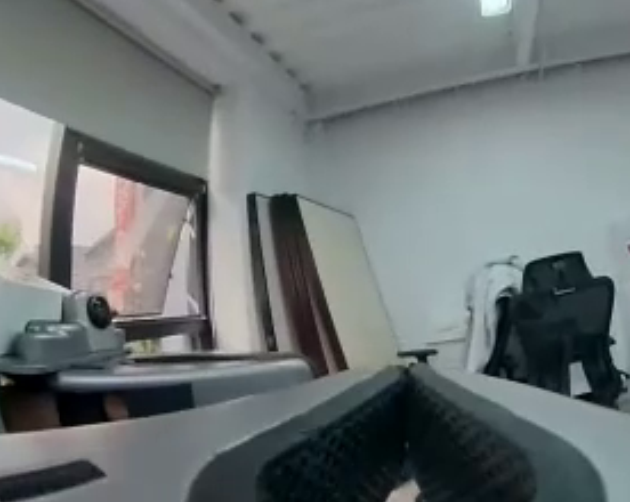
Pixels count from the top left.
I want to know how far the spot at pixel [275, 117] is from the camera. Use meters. 2.645m
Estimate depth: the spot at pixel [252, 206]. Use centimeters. 219.8cm
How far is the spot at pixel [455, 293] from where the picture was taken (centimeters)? 251.4cm
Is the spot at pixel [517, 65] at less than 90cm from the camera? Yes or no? no
